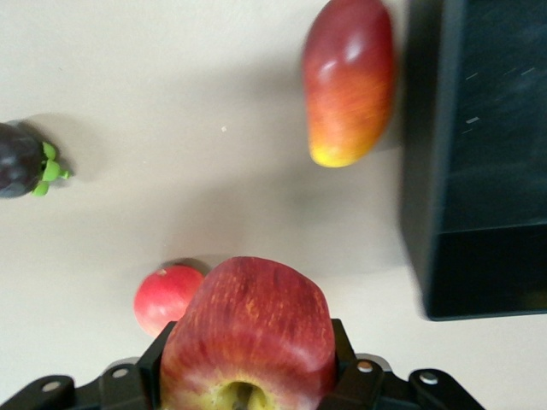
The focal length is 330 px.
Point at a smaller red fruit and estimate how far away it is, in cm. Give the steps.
Pixel: (167, 297)
Edges: (144, 330), (181, 264)
Size in the image = √((181 − 144)² + (330 − 264)²) = 76 px
Physical size ≈ 7.4 cm
Depth = focal length × physical size / size in the image = 330 × 7.4 / 76 = 32.1 cm
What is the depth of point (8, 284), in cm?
39.5
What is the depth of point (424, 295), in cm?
25.4
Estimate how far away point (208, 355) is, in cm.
10.8
